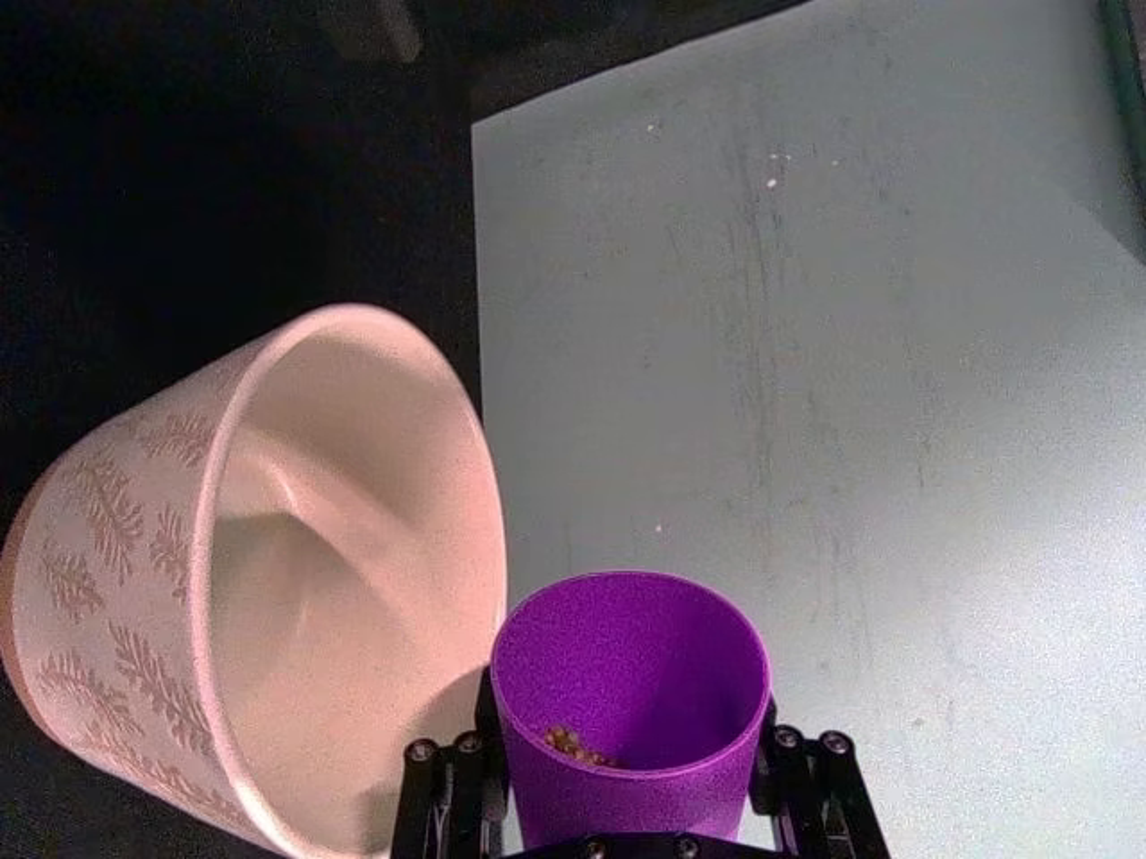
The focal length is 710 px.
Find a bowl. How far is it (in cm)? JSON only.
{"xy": [126, 537], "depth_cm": 13.2}
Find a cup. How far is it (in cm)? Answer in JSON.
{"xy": [629, 698], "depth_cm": 15.9}
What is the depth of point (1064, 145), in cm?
61.7
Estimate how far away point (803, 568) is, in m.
0.636
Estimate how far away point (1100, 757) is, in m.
0.553
